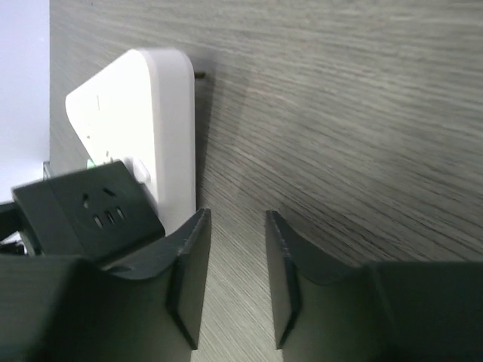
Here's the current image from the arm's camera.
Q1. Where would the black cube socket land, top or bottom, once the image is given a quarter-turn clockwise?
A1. Top

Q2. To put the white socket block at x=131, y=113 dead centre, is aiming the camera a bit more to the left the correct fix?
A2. Yes

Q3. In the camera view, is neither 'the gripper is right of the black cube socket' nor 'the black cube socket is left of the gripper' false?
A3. Yes

